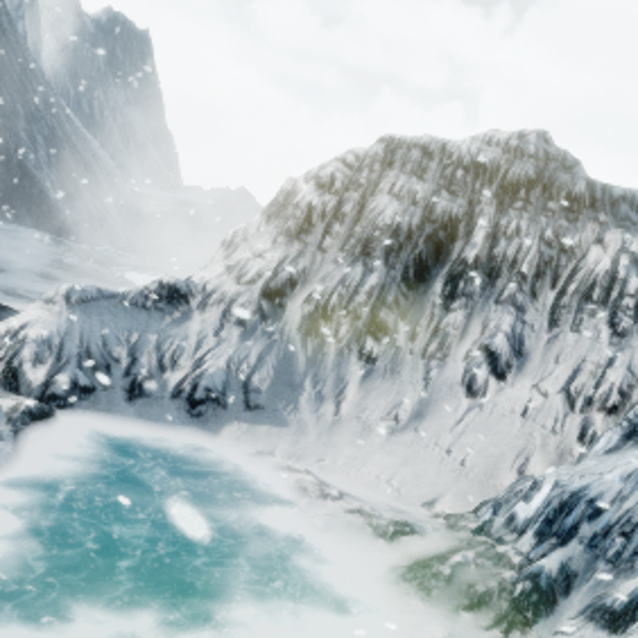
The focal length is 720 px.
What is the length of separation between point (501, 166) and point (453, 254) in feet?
6.15

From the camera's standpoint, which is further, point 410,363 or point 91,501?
point 410,363

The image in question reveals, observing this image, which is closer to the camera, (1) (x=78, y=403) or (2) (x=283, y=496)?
(2) (x=283, y=496)

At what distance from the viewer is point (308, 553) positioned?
648 centimetres

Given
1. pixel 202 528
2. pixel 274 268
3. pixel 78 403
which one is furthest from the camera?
pixel 274 268

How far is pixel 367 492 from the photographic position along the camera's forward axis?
8218mm

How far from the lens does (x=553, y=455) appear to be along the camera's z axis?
8994 mm

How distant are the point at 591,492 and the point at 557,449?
2336 mm

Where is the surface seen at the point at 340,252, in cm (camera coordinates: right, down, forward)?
(35, -100, 1152)

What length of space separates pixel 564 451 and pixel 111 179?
35814 mm

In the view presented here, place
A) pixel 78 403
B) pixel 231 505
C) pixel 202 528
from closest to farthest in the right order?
pixel 202 528, pixel 231 505, pixel 78 403

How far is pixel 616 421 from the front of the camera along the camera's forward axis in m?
9.24

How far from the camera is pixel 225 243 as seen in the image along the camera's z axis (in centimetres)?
1281

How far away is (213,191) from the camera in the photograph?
69364mm

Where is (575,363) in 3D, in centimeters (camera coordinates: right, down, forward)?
(360, 65, 1005)

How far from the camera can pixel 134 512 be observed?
6.72 m

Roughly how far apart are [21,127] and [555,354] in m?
25.9

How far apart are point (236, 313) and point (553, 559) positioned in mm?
6009

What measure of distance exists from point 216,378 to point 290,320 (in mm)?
1762

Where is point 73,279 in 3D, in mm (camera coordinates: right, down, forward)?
(-6190, -916, 18661)

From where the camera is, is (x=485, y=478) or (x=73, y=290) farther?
(x=73, y=290)

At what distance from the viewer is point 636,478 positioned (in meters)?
6.90

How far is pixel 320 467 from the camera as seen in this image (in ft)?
28.2
